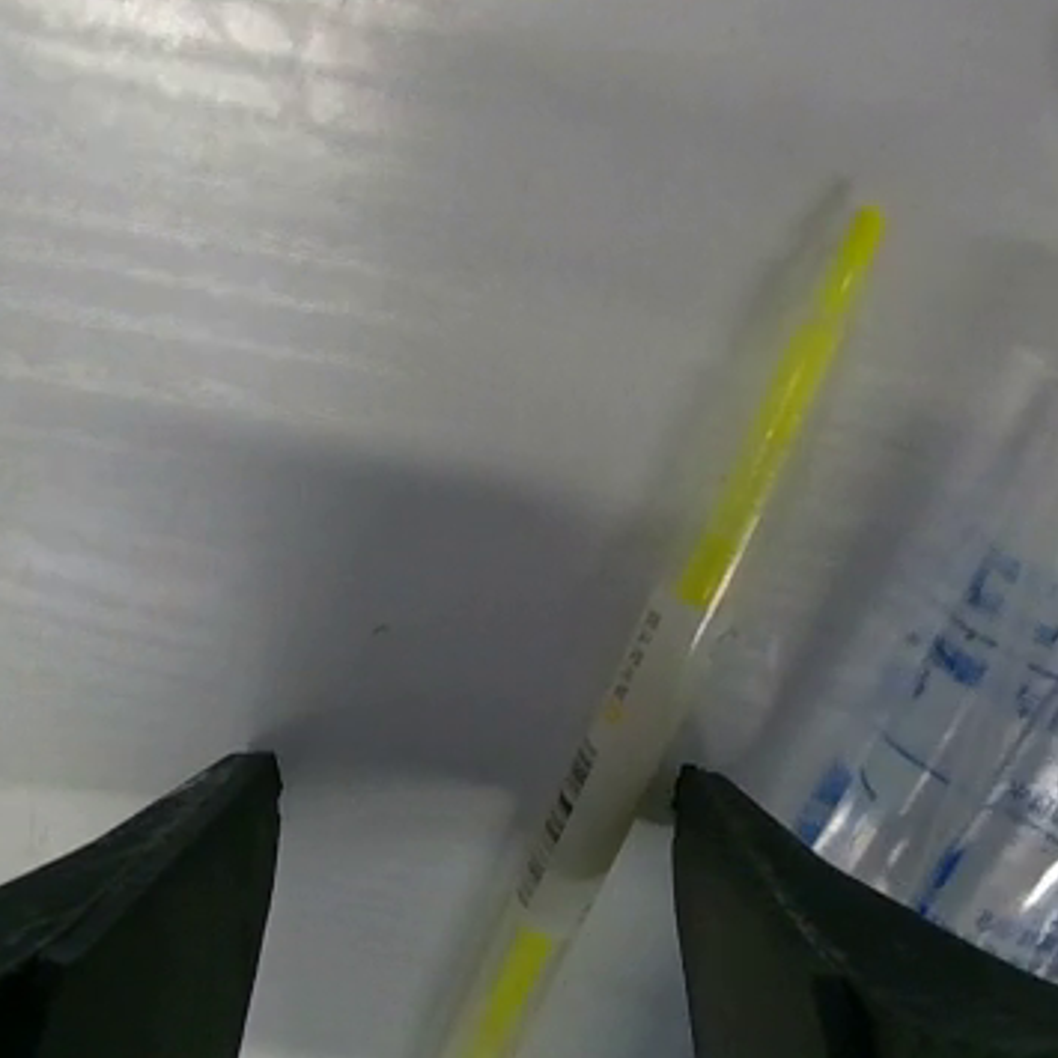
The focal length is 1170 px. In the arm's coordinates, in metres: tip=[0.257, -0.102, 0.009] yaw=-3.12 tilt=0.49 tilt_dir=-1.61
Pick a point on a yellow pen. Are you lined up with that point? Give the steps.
Yellow pen: pixel (570, 853)
Where the gripper would land: (468, 781)
Gap right in the picture ≈ 0.014 m
Gap up in the picture ≈ -0.009 m
Picture right, in the arm's axes = (cos(yaw), sin(yaw)) = (cos(-3.12), sin(-3.12)) = (-1.000, -0.022)
Picture up, in the arm's axes = (-sin(yaw), cos(yaw)) = (0.022, -1.000)
Move = gap right × picture right + gap up × picture up = 0.014 × (-1.000, -0.022) + (-0.009) × (0.022, -1.000) = (-0.014, 0.009) m
New position = tip + move = (0.257, -0.102) + (-0.014, 0.009) = (0.243, -0.093) m
Length of the move = √((-0.014)² + 0.009²) = 0.017 m
Lined up (within 0.02 m)? 0.017 < 0.02, so yes
